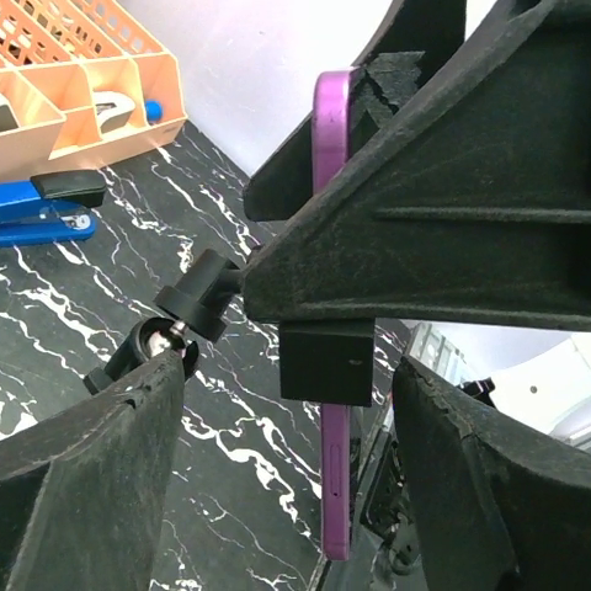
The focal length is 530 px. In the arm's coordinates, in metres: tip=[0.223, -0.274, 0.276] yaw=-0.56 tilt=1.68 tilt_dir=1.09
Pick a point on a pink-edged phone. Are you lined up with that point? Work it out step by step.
Pink-edged phone: at (331, 147)
Spot straight below the gripper: (286, 364)
Offset right in the image ≈ -0.029 m (as if seen from straight overhead; perspective puts the point's pixel right of the landing spot)
Offset up in the image ≈ 0.008 m
Image right, in the arm's axes = (cos(yaw), sin(yaw)) = (cos(-0.56), sin(-0.56)) = (0.847, -0.531)
Image up, in the arm's axes = (-sin(yaw), cos(yaw)) = (0.531, 0.847)
Move = offset right × image right + offset up × image up = -0.029 × (0.847, -0.531) + 0.008 × (0.531, 0.847) = (-0.020, 0.022) m
Target = tip + move = (0.223, -0.274) + (-0.020, 0.022) = (0.203, -0.252) m
Length of the move = √((-0.020)² + 0.022²) = 0.030 m
Lined up (within 0.02 m)? 0.030 ≥ 0.02, so no
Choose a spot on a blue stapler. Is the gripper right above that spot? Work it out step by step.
Blue stapler: at (26, 212)
Spot straight below the gripper: (286, 364)
Offset right in the image ≈ -0.100 m
Offset up in the image ≈ 0.271 m
Image right, in the arm's axes = (cos(yaw), sin(yaw)) = (cos(-0.56), sin(-0.56)) = (0.847, -0.531)
Image up, in the arm's axes = (-sin(yaw), cos(yaw)) = (0.531, 0.847)
Move = offset right × image right + offset up × image up = -0.100 × (0.847, -0.531) + 0.271 × (0.531, 0.847) = (0.059, 0.283) m
Target = tip + move = (0.223, -0.274) + (0.059, 0.283) = (0.282, 0.009) m
Length of the move = √(0.059² + 0.283²) = 0.289 m
Lined up (within 0.02 m)? 0.289 ≥ 0.02, so no
